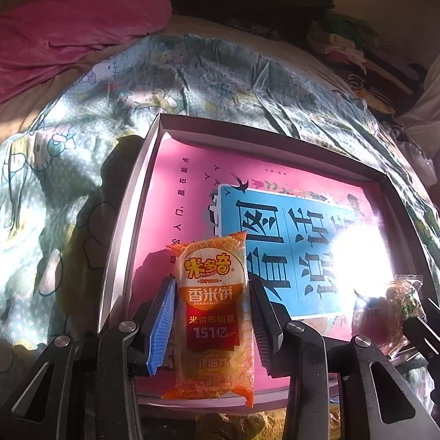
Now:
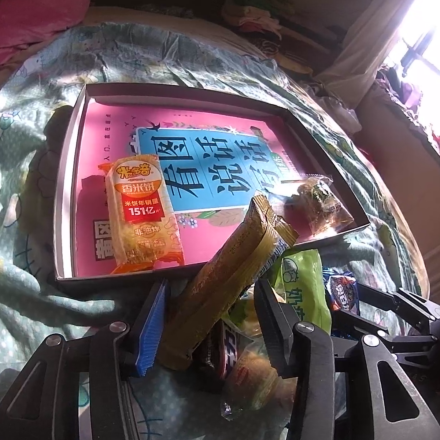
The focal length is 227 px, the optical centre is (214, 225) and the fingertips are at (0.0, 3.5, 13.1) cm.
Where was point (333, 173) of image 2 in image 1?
[422, 269]
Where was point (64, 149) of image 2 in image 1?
[123, 205]
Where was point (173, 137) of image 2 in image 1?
[263, 205]
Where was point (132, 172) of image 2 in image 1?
[205, 267]
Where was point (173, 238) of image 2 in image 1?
[243, 378]
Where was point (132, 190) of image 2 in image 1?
[202, 298]
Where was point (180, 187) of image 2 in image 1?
[263, 284]
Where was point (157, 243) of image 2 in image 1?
[221, 381]
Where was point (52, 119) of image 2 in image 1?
[115, 152]
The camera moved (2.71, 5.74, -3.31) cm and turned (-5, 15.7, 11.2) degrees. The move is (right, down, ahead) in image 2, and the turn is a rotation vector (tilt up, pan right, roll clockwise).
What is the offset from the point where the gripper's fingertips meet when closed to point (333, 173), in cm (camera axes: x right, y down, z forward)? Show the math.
Same point in image 1: (422, 269)
Lens distortion: too large to triangulate
Depth: about 26.8 cm
Right of the camera: about 15.9 cm
Down from the camera: about -6.9 cm
Offset = (right, down, depth) - fingertips = (15.9, -6.9, 26.8) - (0.0, 3.5, 13.1) = (15.9, -10.4, 13.7) cm
Would closing now pinch that exact spot? no
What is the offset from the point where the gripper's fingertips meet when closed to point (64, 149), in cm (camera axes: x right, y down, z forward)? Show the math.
Same point in image 1: (123, 205)
Lens distortion: too large to triangulate
Depth: about 13.8 cm
Right of the camera: about -11.4 cm
Down from the camera: about -5.8 cm
Offset = (right, down, depth) - fingertips = (-11.4, -5.8, 13.8) - (0.0, 3.5, 13.1) = (-11.4, -9.3, 0.7) cm
Would closing now pinch that exact spot? no
